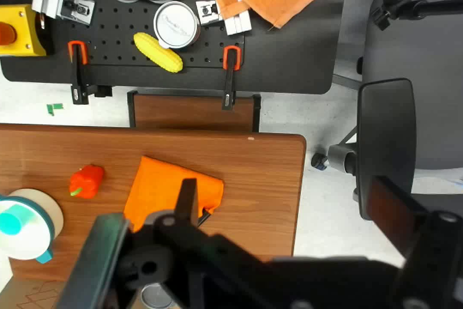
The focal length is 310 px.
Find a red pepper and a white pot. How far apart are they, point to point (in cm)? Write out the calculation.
Red pepper: at (86, 180), depth ≈ 53.4 cm
White pot: at (47, 205), depth ≈ 58.7 cm
Offset across the image ≈ 11.0 cm
Depth offset = 58.7 - 53.4 = 5.3 cm
Total distance = √(offset across the image² + depth offset²) = √(11.0² + 5.3²) = 12.2 cm
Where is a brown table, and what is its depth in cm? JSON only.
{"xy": [263, 193], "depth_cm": 58.1}
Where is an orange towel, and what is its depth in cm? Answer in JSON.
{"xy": [166, 183], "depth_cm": 57.6}
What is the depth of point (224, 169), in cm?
57.0
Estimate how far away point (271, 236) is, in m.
0.610
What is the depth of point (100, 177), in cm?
57.3
